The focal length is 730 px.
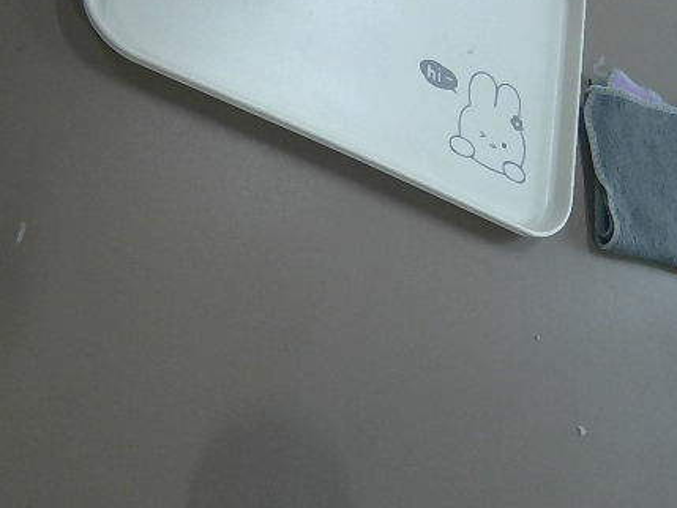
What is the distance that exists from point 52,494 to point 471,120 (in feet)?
0.97

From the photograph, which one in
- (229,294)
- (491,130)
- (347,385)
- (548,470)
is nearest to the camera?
(229,294)

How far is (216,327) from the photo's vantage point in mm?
328

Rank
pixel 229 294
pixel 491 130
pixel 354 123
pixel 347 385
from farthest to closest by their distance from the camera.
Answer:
1. pixel 491 130
2. pixel 354 123
3. pixel 347 385
4. pixel 229 294

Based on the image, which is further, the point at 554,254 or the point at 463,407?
the point at 554,254

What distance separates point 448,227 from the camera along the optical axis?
412 millimetres

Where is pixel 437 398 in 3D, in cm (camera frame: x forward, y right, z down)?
(38.5, 5.1, 7.4)

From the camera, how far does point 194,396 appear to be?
1.038 ft

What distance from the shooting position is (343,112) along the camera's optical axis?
0.39 metres

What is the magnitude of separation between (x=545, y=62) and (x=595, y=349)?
0.19 meters

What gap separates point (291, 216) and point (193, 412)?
104 mm

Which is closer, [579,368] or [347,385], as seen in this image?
[347,385]

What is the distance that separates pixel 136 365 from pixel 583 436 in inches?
10.47

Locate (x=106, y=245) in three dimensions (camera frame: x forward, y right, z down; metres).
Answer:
(0.308, -0.098, -0.004)

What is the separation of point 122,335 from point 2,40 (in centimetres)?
13.4

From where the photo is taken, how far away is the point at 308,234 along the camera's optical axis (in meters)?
0.36

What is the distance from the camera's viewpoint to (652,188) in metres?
0.50

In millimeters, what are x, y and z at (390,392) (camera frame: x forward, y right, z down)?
(370, 26, 68)

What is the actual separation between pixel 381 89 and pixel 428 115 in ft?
0.11

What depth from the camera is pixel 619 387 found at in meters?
0.46

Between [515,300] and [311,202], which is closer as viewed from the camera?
[311,202]

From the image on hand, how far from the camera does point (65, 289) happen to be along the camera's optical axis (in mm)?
296

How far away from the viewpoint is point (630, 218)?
1.581 feet
